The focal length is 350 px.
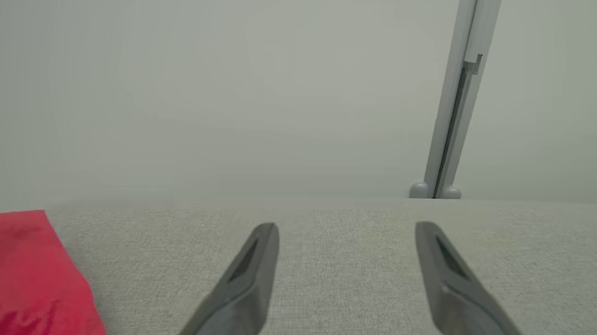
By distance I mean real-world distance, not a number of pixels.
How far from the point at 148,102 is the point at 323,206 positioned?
1.517 feet

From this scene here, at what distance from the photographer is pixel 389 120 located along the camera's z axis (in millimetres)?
675

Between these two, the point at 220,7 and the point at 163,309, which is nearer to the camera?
the point at 163,309

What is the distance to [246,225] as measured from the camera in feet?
1.162

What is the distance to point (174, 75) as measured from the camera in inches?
26.67

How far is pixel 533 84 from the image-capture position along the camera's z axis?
602mm

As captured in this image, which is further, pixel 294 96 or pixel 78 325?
pixel 294 96

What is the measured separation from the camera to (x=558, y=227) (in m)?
0.335

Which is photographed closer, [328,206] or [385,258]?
[385,258]

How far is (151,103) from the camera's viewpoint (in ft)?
2.310

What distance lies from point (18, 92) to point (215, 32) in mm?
390

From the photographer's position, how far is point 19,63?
2.274 feet

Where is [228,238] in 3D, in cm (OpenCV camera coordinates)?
(-6.4, 6.7, 33.2)

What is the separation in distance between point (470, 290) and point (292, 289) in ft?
0.679

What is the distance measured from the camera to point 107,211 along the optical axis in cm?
40.4

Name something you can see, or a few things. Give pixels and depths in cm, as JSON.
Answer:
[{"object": "post", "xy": [461, 80], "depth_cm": 63.6}]

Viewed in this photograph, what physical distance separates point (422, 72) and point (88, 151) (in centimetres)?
66.6

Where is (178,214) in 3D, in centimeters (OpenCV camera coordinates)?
(-12.5, 5.0, 38.8)
